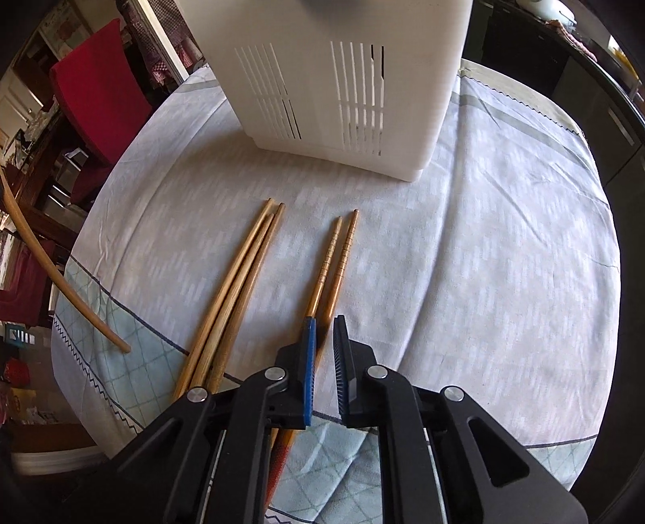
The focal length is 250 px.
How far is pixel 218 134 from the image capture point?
0.199 metres

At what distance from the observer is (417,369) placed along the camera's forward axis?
0.389ft

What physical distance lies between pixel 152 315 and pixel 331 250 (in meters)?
0.139

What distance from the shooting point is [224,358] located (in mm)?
133

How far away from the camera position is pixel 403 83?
0.082 m

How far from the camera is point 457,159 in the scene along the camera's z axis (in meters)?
0.154

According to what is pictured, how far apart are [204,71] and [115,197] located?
0.242m

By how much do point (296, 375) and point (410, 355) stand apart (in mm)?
70

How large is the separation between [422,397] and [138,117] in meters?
1.299

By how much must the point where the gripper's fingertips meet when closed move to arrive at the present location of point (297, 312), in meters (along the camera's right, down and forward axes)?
(-0.014, -0.010, 0.009)

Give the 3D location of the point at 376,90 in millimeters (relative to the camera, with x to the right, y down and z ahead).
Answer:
(26, -81, 92)

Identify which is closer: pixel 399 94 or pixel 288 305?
pixel 399 94

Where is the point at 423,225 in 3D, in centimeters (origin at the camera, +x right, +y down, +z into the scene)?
(6.3, -2.5, 14.3)

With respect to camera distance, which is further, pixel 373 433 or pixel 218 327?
pixel 218 327

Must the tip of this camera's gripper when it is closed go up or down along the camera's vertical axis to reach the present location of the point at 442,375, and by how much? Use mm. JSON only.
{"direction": "down", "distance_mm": 23}

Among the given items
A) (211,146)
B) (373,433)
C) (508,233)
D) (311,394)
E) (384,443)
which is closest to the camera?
(384,443)

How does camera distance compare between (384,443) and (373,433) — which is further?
(373,433)

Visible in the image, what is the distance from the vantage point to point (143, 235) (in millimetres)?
176

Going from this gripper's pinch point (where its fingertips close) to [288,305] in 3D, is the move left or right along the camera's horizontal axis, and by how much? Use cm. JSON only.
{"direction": "left", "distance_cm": 1.9}

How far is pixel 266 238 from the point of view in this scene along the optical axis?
5.98 inches

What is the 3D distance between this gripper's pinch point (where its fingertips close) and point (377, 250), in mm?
57

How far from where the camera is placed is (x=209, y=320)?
0.457 feet

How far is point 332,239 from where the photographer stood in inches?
5.81

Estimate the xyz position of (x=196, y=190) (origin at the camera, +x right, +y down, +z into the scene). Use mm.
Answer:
(-101, -62, 179)

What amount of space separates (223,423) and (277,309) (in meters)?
0.081

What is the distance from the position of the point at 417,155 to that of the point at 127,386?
26.4 cm

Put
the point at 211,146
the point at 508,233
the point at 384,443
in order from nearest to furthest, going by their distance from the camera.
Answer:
the point at 384,443, the point at 508,233, the point at 211,146
